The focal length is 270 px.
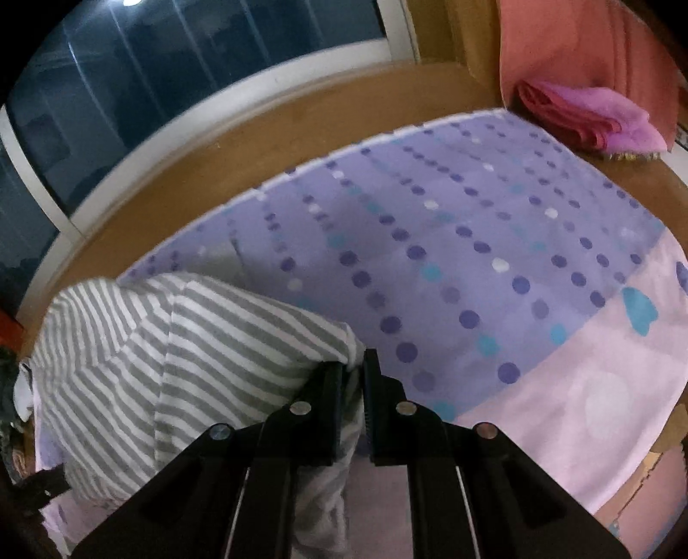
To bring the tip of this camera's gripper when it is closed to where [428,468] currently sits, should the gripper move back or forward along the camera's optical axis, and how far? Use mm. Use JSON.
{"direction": "back", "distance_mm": 78}

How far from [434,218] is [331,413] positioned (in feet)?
0.512

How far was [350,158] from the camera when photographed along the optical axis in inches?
10.27

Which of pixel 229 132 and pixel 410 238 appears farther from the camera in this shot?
pixel 229 132

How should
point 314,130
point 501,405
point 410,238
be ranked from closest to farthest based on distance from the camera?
point 501,405 → point 410,238 → point 314,130

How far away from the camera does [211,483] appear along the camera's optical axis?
0.151 ft

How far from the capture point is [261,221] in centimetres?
23.6

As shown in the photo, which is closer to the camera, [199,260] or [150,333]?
[150,333]

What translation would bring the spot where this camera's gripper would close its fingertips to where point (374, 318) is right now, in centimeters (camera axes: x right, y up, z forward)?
(1.5, 2.1, 2.1)

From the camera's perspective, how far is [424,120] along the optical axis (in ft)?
0.928

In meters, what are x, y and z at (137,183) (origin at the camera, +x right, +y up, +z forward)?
(-0.307, 0.159, 0.273)

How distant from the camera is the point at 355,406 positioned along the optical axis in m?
0.108

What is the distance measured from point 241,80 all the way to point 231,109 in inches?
1.87

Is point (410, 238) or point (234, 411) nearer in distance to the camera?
point (234, 411)

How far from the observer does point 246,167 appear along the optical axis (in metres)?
0.268

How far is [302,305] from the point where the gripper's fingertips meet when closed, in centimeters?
5.6

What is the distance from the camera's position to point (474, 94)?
267 mm

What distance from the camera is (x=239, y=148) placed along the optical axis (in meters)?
0.251

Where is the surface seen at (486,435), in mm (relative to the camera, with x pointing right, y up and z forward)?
(41, -42, 61)

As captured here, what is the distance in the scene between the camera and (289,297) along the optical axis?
17.6 centimetres

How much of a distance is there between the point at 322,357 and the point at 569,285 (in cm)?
15.5

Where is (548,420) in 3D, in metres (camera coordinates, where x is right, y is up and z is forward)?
(0.100, -0.064, 0.089)

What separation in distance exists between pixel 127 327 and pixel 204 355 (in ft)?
0.291

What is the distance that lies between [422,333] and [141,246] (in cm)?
35.6

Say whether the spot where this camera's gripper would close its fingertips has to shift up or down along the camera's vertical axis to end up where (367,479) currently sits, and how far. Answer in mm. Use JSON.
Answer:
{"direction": "down", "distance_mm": 53}

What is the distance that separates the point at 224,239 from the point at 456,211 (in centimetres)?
21.2

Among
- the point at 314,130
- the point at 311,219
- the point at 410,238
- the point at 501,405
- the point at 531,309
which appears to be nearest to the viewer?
the point at 501,405
